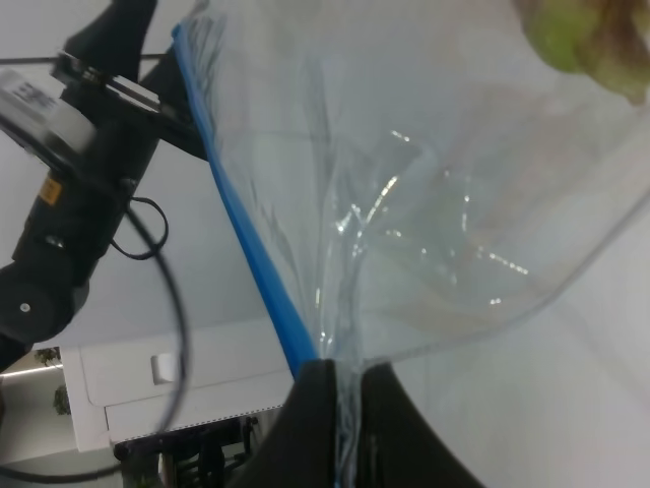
Prompt: Between the surface at [508, 352] and the surface at [598, 276], which is further from where the shot was taken?
Response: the surface at [508, 352]

Prompt: In this picture, how far from the camera is the surface at [188, 204]? (in centimetres)
Response: 85.1 cm

Prompt: Need depth of the surface at [647, 309] from the camera. (in centimetres)
Response: 22.2 cm

Prompt: Distance from camera to the surface at [245, 350]: does it exceed 90 cm?
Response: yes

Prompt: From the camera's point of view, is the surface at [151, 381] more than 90 cm away?
Response: yes

Prompt: Check whether the distance from the camera to the surface at [95, 353] exceeds 100 cm.
Response: yes

